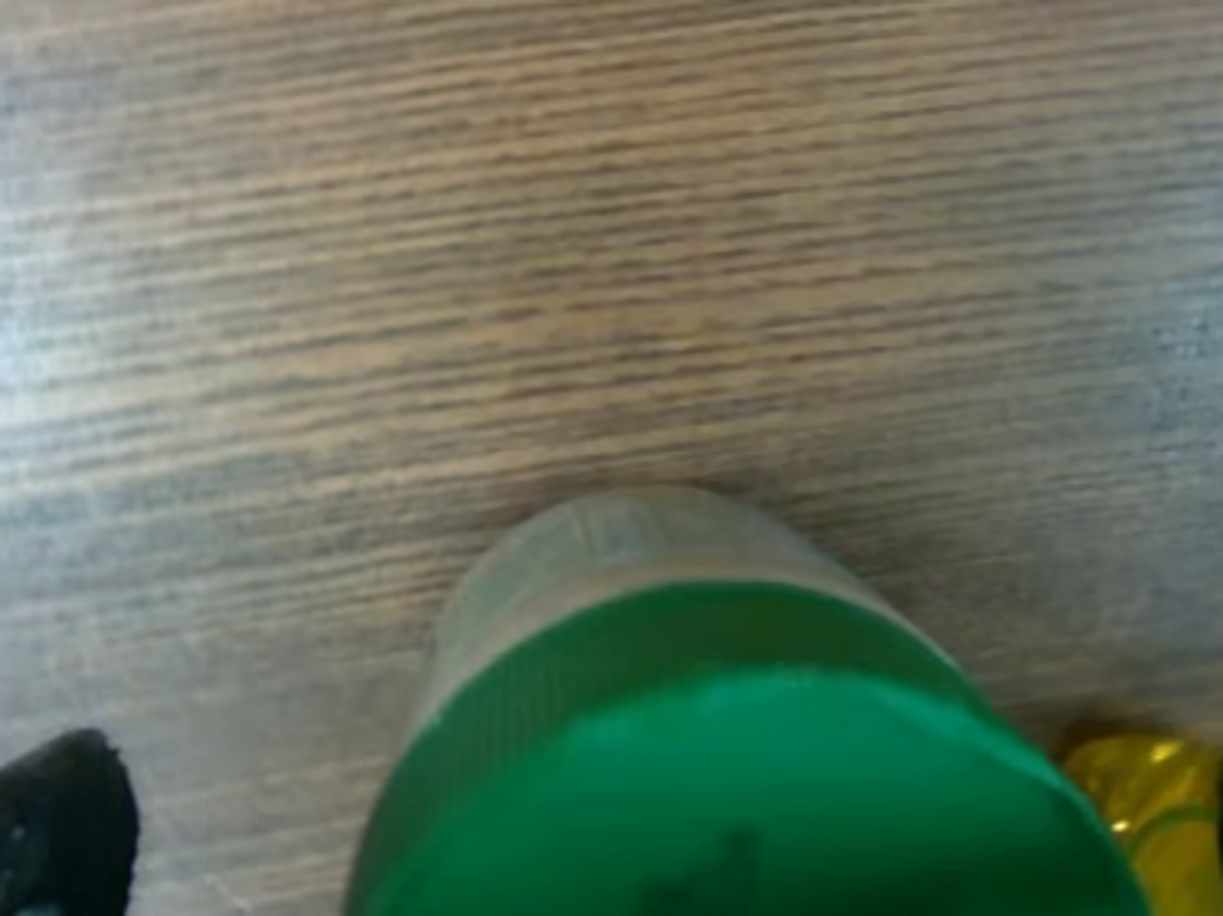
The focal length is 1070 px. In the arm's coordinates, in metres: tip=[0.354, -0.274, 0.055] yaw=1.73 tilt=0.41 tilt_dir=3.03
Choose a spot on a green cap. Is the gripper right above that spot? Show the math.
Green cap: pixel (743, 803)
Where the gripper would land: (670, 790)
Offset right in the picture ≈ 0.003 m
Offset up in the picture ≈ 0.008 m
Picture right, in the arm's axes = (cos(yaw), sin(yaw)) = (cos(1.73), sin(1.73)) = (-0.159, 0.987)
Picture up, in the arm's axes = (-sin(yaw), cos(yaw)) = (-0.987, -0.159)
Move = offset right × picture right + offset up × picture up = 0.003 × (-0.159, 0.987) + 0.008 × (-0.987, -0.159) = (-0.008, 0.002) m
Goal = tip + move = (0.354, -0.274) + (-0.008, 0.002) = (0.346, -0.272) m
Distance to move = √((-0.008)² + 0.002²) = 0.008 m
Lined up (within 0.02 m)? 0.008 < 0.02, so yes
